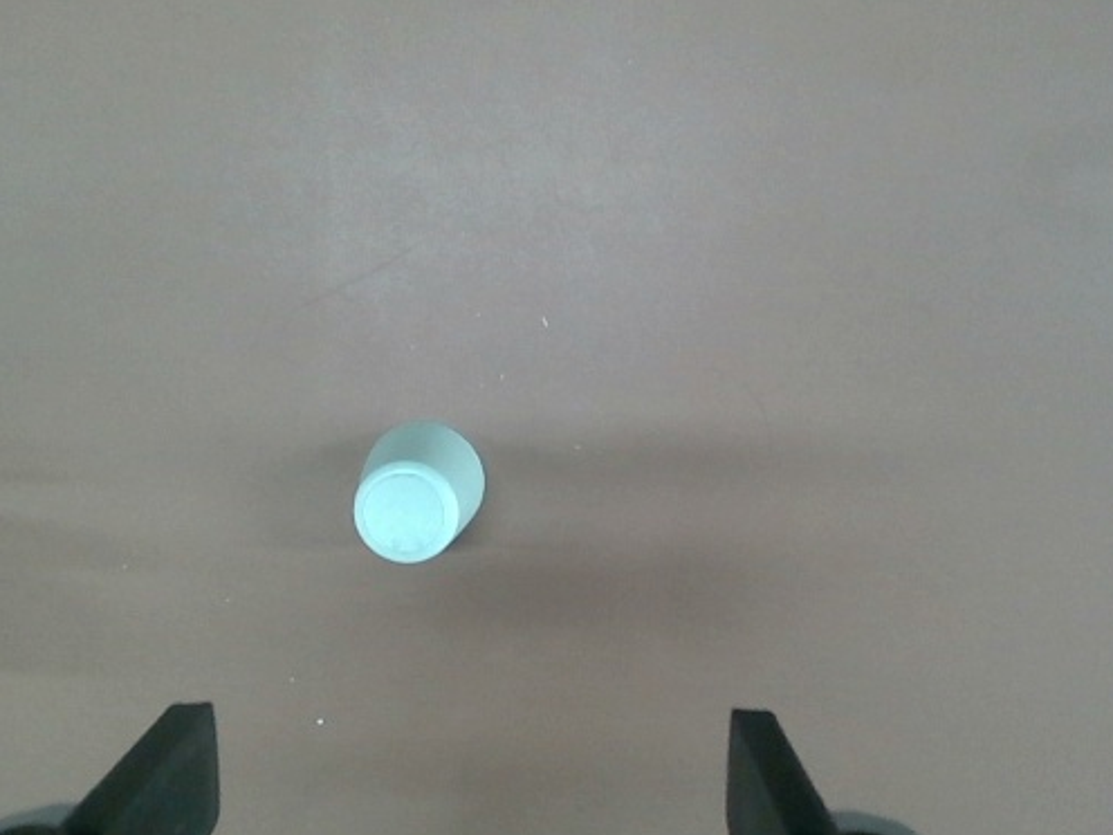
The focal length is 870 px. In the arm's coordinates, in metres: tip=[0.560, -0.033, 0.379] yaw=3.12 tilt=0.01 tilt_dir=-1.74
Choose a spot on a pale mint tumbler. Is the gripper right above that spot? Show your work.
Pale mint tumbler: pixel (422, 483)
Going straight down, the gripper lands at: (515, 445)
Error right in the picture ≈ -0.048 m
Error up in the picture ≈ -0.007 m
Picture right, in the arm's axes = (cos(yaw), sin(yaw)) = (cos(3.12), sin(3.12)) = (-1.000, 0.022)
Picture up, in the arm's axes = (-sin(yaw), cos(yaw)) = (-0.022, -1.000)
Move = error right * picture right + error up * picture up = -0.048 * (-1.000, 0.022) + (-0.007) * (-0.022, -1.000) = (0.048, 0.006) m
Goal = tip + move = (0.560, -0.033) + (0.048, 0.006) = (0.608, -0.027) m
Length of the move = sqrt(0.048^2 + 0.006^2) = 0.048 m
Lined up (within 0.02 m)? 0.048 >= 0.02, so no
